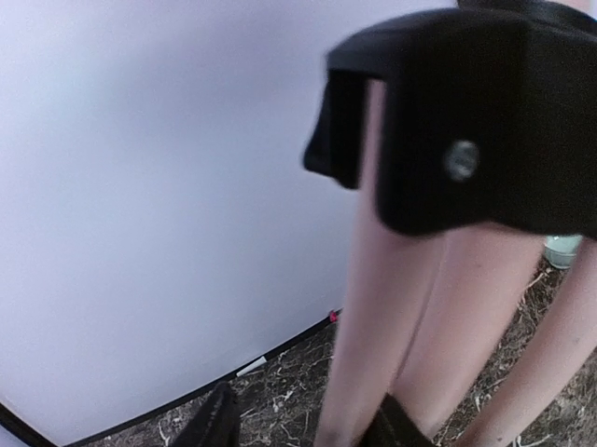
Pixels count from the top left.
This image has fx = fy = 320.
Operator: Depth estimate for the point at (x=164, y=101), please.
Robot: 37.6 centimetres
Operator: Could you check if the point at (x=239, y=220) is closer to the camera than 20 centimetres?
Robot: no
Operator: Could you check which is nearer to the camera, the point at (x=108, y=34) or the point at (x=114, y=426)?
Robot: the point at (x=108, y=34)
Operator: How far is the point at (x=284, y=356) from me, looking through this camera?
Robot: 52.0 centimetres
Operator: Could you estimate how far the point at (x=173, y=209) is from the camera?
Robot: 42.4 centimetres
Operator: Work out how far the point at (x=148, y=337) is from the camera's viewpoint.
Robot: 46.5 centimetres
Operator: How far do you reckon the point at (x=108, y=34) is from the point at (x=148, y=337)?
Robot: 45.4 centimetres
